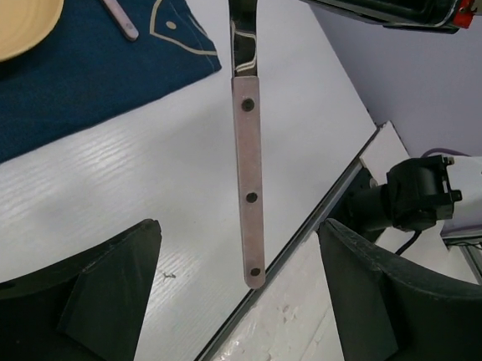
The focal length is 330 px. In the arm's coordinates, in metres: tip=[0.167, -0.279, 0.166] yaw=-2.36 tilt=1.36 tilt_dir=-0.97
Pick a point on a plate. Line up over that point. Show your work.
Plate: pixel (20, 12)
Where the gripper would land: (119, 270)
Gap right in the image ≈ -0.113 m
Gap up in the image ≈ 0.188 m
Image right, in the arm's axes = (cos(yaw), sin(yaw)) = (cos(-2.36), sin(-2.36)) = (-0.710, -0.704)
Image up, in the arm's axes = (-sin(yaw), cos(yaw)) = (0.704, -0.710)
Move = gap right × image right + gap up × image up = -0.113 × (-0.710, -0.704) + 0.188 × (0.704, -0.710) = (0.213, -0.054) m
Target = tip + move = (0.167, -0.279) + (0.213, -0.054) = (0.380, -0.333) m
Length of the move = √(0.213² + (-0.054)²) = 0.220 m
Lined up before moving (within 0.02 m)? 0.220 ≥ 0.02, so no
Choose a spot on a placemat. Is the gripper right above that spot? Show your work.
Placemat: pixel (85, 76)
Where the gripper would land: (119, 270)
Gap right in the image ≈ -0.058 m
Gap up in the image ≈ 0.162 m
Image right, in the arm's axes = (cos(yaw), sin(yaw)) = (cos(-2.36), sin(-2.36)) = (-0.710, -0.704)
Image up, in the arm's axes = (-sin(yaw), cos(yaw)) = (0.704, -0.710)
Move = gap right × image right + gap up × image up = -0.058 × (-0.710, -0.704) + 0.162 × (0.704, -0.710) = (0.155, -0.074) m
Target = tip + move = (0.167, -0.279) + (0.155, -0.074) = (0.322, -0.353) m
Length of the move = √(0.155² + (-0.074)²) = 0.172 m
Lined up (within 0.02 m)? 0.172 ≥ 0.02, so no
